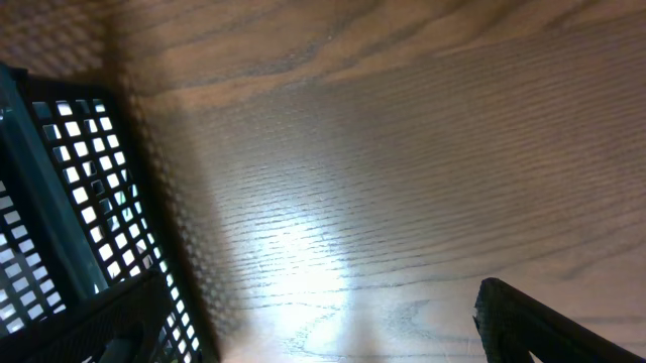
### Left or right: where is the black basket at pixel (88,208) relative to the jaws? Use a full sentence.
In the photo, the black basket at pixel (88,208) is found to the left of the gripper.

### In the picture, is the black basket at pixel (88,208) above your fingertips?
Yes.

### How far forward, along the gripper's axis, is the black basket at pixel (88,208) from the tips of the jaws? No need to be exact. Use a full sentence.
For the fingertips to be even with the black basket at pixel (88,208), the arm must advance 9cm.

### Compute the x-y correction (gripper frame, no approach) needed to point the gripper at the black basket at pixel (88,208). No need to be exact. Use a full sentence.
To line the gripper up with the black basket at pixel (88,208) in its own frame, it should move 13cm to the left and 2cm down.

